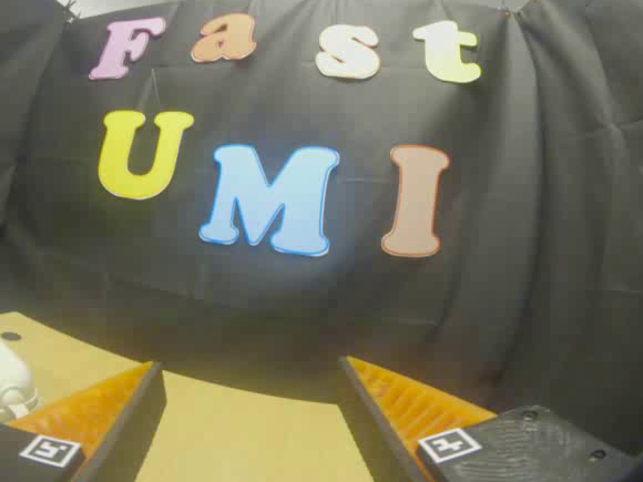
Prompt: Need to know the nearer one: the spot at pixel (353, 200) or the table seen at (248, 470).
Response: The table seen at (248, 470) is nearer.

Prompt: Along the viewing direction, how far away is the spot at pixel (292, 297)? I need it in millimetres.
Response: 811 millimetres, roughly.

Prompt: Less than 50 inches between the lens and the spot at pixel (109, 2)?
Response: Nope

